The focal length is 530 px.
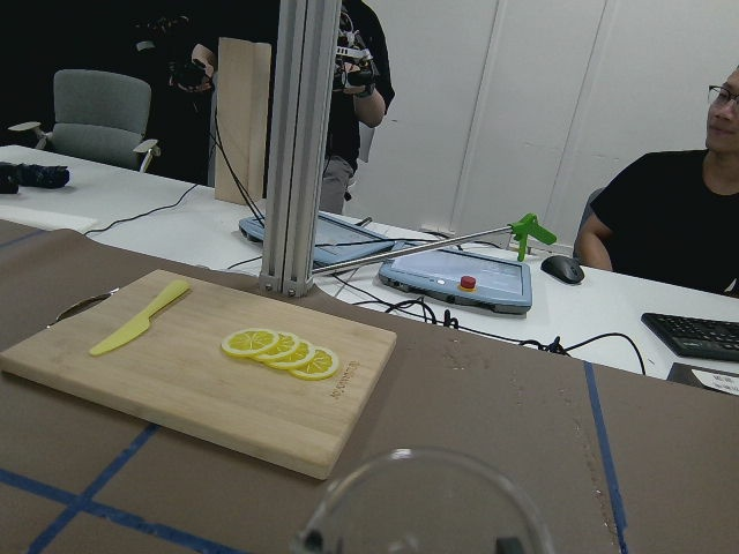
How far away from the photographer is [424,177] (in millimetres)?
2577

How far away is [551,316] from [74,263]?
2.656 feet

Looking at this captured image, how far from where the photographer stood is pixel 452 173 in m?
2.54

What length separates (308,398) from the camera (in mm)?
498

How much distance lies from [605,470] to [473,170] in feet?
7.04

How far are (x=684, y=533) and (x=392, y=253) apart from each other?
72.3 centimetres

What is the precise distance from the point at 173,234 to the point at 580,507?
956mm

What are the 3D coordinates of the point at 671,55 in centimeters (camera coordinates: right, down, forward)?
(122.2, -89.3, 216.3)

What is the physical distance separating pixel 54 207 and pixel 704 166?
63.30 inches

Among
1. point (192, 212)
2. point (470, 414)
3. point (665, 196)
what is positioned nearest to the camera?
point (470, 414)

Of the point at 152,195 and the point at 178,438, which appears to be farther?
the point at 152,195

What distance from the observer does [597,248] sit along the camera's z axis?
155.8 cm

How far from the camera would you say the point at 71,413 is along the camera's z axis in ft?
1.51

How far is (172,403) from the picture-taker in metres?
0.47

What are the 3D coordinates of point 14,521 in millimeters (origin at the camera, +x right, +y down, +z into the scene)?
(-242, 167, 360)

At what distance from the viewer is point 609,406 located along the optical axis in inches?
23.15

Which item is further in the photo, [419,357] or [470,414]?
[419,357]

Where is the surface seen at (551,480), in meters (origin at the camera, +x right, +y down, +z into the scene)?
(0.159, 0.182, 0.472)

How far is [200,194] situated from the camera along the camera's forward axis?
55.89 inches

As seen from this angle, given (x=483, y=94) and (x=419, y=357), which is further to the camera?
(x=483, y=94)

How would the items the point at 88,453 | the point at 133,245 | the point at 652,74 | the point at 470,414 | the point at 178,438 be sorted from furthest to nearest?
the point at 652,74, the point at 133,245, the point at 470,414, the point at 178,438, the point at 88,453

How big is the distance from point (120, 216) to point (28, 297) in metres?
0.61

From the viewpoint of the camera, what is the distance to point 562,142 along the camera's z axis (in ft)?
7.80
